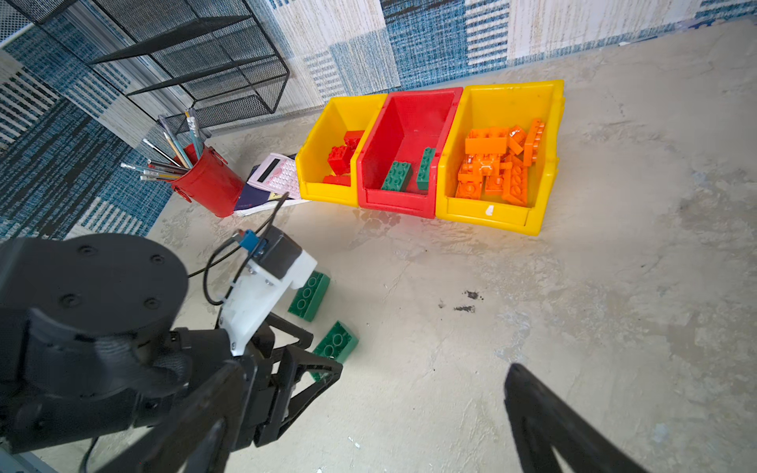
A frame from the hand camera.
To push the yellow bin at (x=506, y=105) off the nearer of the photo's left and right edges, which side of it do I poke, right or left?
Answer:
Left
Moving sideways at a steady speed, the yellow bin at (x=506, y=105) would exit the picture quickest by heading which way, left or right?
Answer:
Right
